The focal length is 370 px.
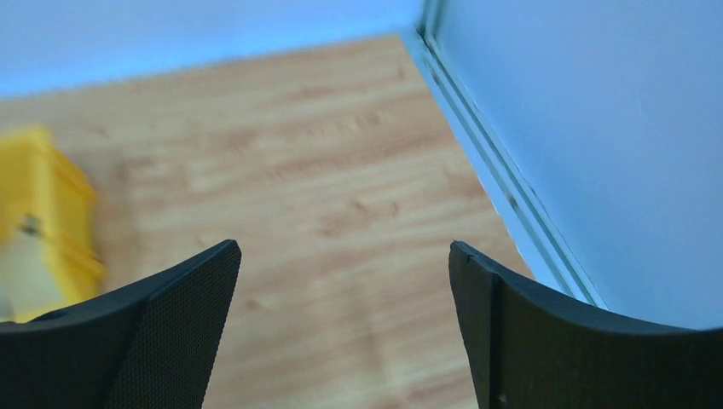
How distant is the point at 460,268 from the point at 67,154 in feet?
1.489

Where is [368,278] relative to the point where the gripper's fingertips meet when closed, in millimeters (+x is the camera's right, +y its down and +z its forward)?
(16, 51, 195)

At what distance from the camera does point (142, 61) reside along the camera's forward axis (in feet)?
1.551

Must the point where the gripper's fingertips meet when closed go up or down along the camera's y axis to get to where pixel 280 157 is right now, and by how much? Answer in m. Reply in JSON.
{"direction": "up", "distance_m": 0.070}

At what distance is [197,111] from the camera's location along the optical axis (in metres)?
0.442

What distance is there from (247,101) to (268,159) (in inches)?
3.78

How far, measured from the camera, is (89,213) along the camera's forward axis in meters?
0.362

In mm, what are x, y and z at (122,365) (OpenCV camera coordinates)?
(-50, 34, 76)

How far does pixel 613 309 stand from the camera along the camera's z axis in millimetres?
368

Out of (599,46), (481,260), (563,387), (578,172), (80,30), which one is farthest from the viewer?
(80,30)

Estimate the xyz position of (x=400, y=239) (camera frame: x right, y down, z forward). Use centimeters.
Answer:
(4.2, 3.7, 36.6)

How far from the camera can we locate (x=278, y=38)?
508 mm

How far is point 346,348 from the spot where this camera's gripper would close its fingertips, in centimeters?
19.3

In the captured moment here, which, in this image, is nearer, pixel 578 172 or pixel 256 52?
pixel 578 172

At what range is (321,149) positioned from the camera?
16.51 inches

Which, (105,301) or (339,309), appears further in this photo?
(339,309)

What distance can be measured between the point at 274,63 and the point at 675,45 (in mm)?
417

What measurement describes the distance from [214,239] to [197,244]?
1.6cm

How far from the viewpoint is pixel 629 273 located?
0.344m

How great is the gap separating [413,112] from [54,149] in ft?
1.201

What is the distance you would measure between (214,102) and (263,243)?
0.676ft

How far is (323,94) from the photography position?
1.525 feet

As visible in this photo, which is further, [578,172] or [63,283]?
[578,172]

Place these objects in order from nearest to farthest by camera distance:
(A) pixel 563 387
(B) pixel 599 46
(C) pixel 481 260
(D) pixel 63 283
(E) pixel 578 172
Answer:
(A) pixel 563 387
(C) pixel 481 260
(D) pixel 63 283
(B) pixel 599 46
(E) pixel 578 172

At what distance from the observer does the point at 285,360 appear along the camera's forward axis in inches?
11.98

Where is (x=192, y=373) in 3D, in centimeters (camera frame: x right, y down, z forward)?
(-4.9, 5.1, 10.8)

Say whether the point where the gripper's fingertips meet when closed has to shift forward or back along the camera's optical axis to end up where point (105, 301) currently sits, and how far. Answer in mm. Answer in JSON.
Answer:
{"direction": "back", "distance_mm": 64}
